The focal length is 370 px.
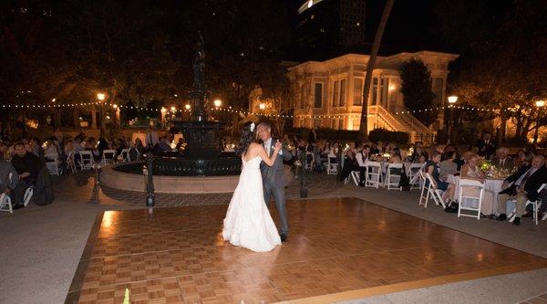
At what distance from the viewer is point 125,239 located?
6289 millimetres

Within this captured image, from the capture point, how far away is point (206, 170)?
11.8 meters

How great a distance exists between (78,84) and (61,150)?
1492cm

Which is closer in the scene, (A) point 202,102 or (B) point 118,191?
(B) point 118,191

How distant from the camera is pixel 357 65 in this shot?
98.0 ft

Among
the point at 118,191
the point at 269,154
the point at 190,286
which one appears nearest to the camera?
the point at 190,286

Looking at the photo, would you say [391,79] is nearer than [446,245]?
No

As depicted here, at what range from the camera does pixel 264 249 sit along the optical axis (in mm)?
5734

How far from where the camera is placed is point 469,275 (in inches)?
201

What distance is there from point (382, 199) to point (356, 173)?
268 cm

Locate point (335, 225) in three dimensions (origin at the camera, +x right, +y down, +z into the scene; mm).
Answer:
(1255, 1487, 7480)

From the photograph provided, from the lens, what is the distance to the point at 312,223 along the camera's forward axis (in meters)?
7.55

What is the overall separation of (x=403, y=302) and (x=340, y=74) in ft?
93.1

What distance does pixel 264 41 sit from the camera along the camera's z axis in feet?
108

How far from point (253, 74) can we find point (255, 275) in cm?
2782

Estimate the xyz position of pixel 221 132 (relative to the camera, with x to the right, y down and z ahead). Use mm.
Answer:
(-5518, -2015, 38625)

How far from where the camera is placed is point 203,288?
4.53 m

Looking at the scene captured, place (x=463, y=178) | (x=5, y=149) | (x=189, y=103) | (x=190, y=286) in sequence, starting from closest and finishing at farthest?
(x=190, y=286) < (x=463, y=178) < (x=5, y=149) < (x=189, y=103)

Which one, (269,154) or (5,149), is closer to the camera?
(269,154)

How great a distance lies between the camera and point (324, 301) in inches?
168

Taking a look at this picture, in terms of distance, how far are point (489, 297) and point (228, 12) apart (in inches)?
1255

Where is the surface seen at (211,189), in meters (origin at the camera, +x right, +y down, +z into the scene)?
(-1.76, 1.05, 10.35)

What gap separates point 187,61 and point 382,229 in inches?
1081
